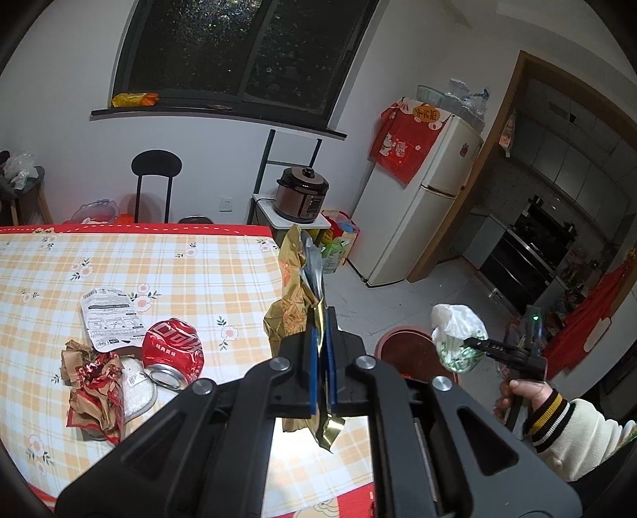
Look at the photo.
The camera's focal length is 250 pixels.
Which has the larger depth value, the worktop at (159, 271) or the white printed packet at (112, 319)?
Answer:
Probably the worktop.
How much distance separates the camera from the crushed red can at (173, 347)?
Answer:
Somewhere near 28.5 centimetres.
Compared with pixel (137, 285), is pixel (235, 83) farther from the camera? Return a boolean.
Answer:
true
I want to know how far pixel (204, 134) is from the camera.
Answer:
Somewhere near 110.2 centimetres.
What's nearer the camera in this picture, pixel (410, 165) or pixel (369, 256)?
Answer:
It looks like pixel (410, 165) is nearer.
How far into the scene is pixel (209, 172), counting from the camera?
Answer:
126.9 centimetres.
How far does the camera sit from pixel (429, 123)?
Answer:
Roughly 125.7 centimetres from the viewpoint.
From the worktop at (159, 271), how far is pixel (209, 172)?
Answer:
About 103.2 centimetres apart.
